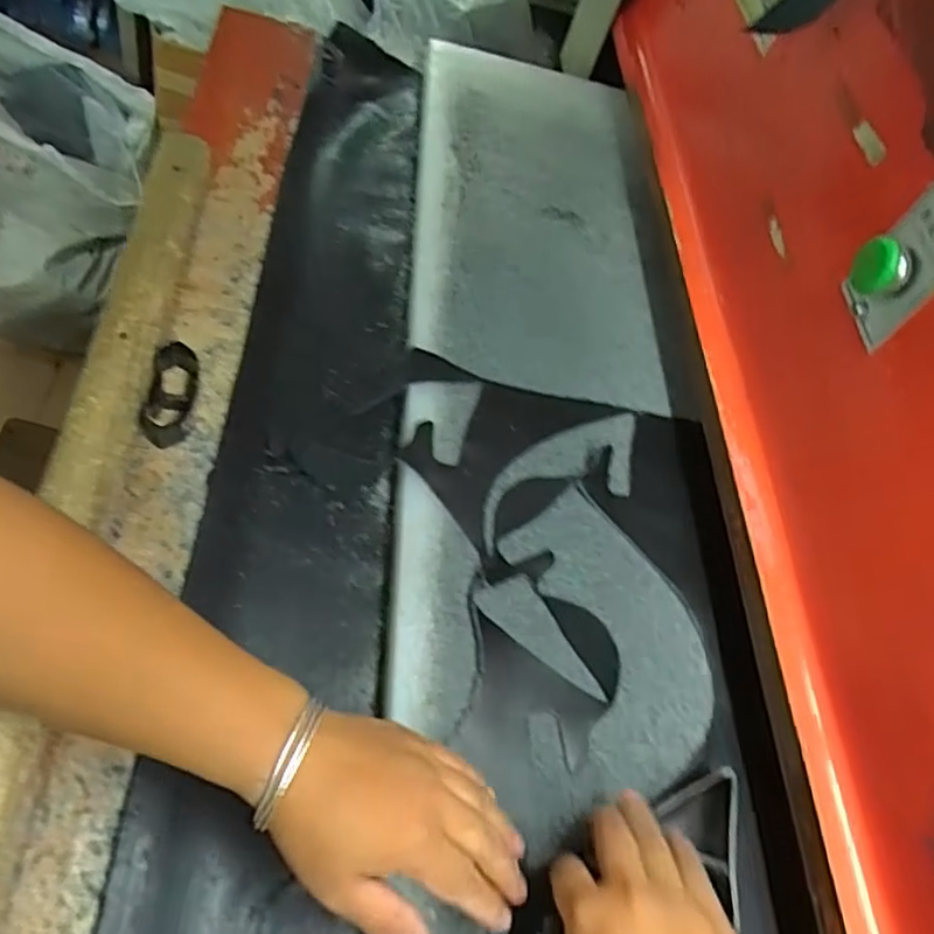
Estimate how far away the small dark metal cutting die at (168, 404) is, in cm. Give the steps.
Edges: (184, 344), (156, 447)
Real size ~ 8.0 cm
Size in pixels = sqrt((184 - 156)**2 + (447 - 344)**2) = 107 px
Focal length ~ 740 px
Depth = focal length * real size / size in pixels = 740 * 8.0 / 107 = 55.3 cm
